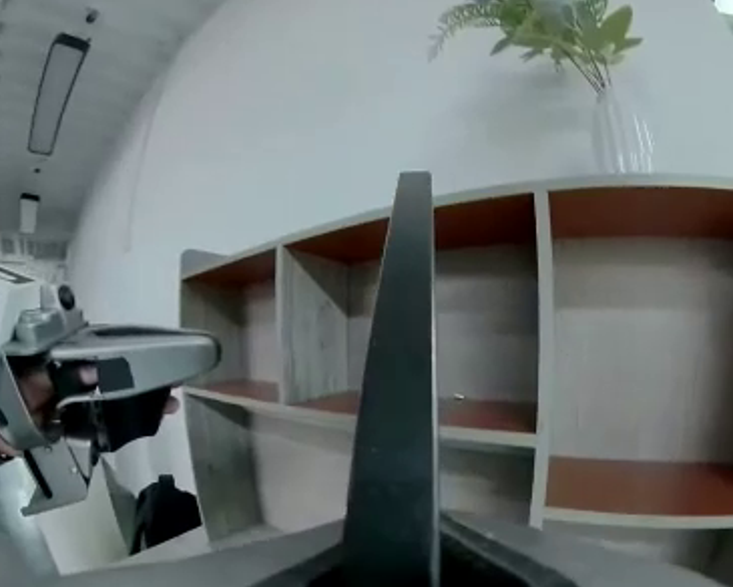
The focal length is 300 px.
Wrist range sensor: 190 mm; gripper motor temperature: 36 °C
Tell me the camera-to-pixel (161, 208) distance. approximately 43.1 inches
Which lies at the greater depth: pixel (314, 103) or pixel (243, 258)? pixel (314, 103)
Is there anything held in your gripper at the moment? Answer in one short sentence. No, I can't see my gripper holding anything.
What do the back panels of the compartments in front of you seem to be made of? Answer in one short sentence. They seem to be made of pale greyish wood or a wood-effect board.
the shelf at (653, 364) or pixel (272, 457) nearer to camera the shelf at (653, 364)
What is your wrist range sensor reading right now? 190 mm
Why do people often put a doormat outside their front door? It lets people wipe dirt and water off their shoes before they come inside.
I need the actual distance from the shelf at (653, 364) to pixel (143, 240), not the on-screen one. approximately 63.1 inches
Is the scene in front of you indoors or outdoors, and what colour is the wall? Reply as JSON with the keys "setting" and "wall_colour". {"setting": "indoors", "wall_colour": "white"}
